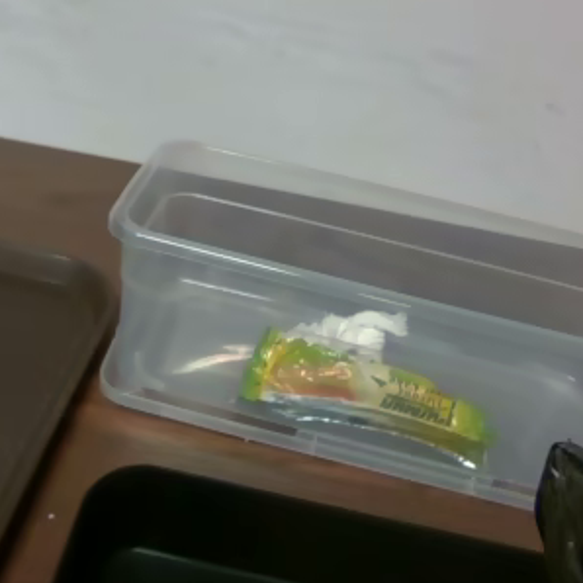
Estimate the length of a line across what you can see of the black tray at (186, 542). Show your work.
Physical size ≈ 16.3 cm
Edge pixels: (69, 543), (488, 543)
Size in the image = 488 − 69 = 419 px
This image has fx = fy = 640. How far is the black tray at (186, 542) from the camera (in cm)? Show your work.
Distance from the camera = focal length × physical size / size in the image = 640 × 16.3 / 419 = 24.9 cm
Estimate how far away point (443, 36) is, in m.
0.538
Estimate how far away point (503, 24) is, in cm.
52.9
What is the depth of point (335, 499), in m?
0.307
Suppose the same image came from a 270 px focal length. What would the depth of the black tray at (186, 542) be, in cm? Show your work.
Distance from the camera = focal length × physical size / size in the image = 270 × 16.3 / 419 = 10.5 cm
